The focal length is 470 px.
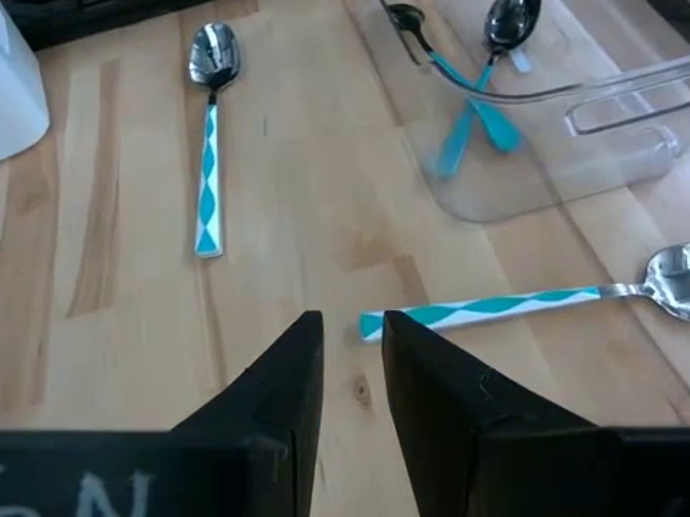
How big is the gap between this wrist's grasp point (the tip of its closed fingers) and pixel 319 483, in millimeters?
140

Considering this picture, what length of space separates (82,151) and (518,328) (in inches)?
12.63

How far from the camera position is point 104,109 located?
1.170 feet

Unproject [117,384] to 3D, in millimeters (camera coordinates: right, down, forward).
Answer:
(-125, 69, 249)

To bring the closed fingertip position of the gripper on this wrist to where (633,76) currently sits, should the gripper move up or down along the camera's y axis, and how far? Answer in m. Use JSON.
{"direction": "up", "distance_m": 0.086}

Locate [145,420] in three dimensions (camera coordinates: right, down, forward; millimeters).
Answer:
(-104, 85, 239)

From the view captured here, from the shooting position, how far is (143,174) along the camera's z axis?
1.047 feet

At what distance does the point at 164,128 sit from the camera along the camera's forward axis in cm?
33.9

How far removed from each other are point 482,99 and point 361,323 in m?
0.121

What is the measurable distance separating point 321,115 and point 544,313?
19.4cm

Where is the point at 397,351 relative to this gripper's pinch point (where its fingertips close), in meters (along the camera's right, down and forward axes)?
(0.007, 0.002, -0.012)

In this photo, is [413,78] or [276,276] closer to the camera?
[276,276]

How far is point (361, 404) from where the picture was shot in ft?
0.765

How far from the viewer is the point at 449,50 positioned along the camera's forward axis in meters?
0.346

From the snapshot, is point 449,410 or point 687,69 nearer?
point 449,410

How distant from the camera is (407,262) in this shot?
26.8cm

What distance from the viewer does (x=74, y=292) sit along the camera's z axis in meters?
0.279

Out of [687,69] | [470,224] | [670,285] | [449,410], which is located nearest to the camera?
[449,410]

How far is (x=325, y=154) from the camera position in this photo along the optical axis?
12.25 inches

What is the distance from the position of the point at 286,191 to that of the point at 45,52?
29.2cm

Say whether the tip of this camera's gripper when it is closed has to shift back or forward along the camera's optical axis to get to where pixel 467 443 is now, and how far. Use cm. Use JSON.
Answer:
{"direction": "back", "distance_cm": 4.3}

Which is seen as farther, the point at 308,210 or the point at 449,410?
the point at 308,210

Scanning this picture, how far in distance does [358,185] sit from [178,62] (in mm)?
200

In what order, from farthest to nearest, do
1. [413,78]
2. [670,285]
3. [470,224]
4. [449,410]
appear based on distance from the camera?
[413,78], [470,224], [670,285], [449,410]

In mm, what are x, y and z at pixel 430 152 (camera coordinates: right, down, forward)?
(54, -68, 303)

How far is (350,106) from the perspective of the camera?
1.082 feet

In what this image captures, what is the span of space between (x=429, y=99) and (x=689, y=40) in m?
0.179
